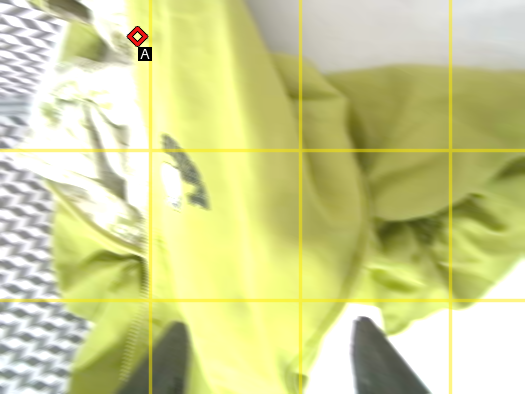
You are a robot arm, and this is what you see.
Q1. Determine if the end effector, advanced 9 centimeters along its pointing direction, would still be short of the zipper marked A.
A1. yes

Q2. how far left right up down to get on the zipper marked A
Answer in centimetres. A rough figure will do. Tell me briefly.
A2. 7 centimeters to the left and 8 centimeters up, roughly.

